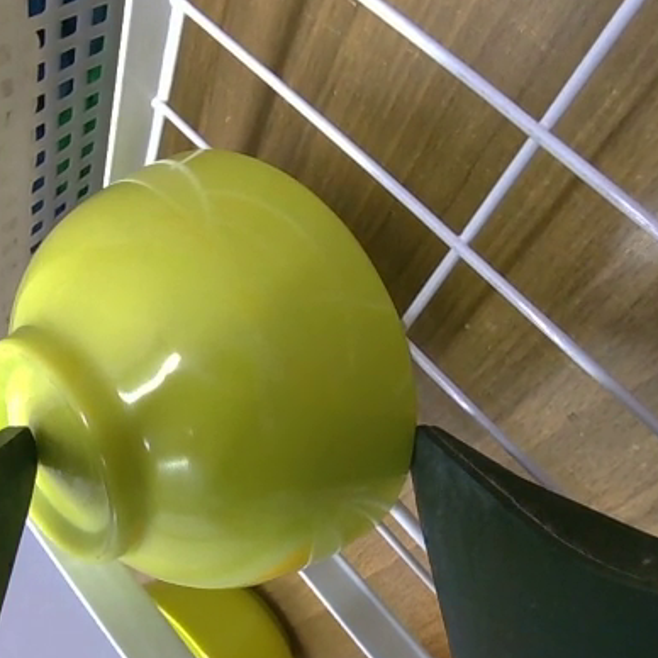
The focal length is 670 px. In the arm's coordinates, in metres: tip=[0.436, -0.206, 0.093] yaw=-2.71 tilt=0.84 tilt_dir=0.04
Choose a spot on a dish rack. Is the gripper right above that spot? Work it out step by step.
Dish rack: pixel (11, 75)
Spot straight below the gripper: (221, 439)
Offset right in the picture ≈ -0.106 m
Offset up in the picture ≈ 0.061 m
Picture right, in the arm's axes = (cos(yaw), sin(yaw)) = (cos(-2.71), sin(-2.71)) = (-0.908, -0.418)
Picture up, in the arm's axes = (-sin(yaw), cos(yaw)) = (0.418, -0.908)
Move = offset right · picture right + offset up · picture up = -0.106 · (-0.908, -0.418) + 0.061 · (0.418, -0.908) = (0.122, -0.011) m
New position = tip + move = (0.436, -0.206) + (0.122, -0.011) = (0.558, -0.217) m
Length of the move = √(0.122² + (-0.011)²) = 0.122 m
Lined up (within 0.02 m)? 0.122 ≥ 0.02, so no
